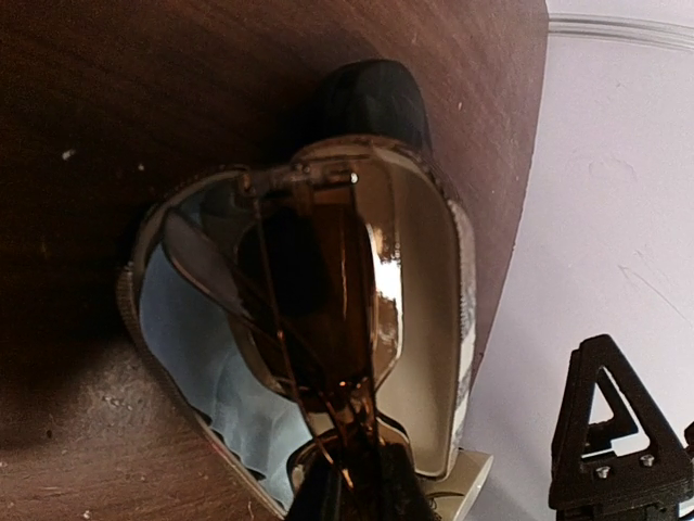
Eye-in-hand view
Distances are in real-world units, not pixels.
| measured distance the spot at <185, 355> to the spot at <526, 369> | 48.4cm |
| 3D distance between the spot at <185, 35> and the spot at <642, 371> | 55.3cm |
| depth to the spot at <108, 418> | 9.2cm |
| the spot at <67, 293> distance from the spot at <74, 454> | 5.4cm |
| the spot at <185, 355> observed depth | 8.1cm |
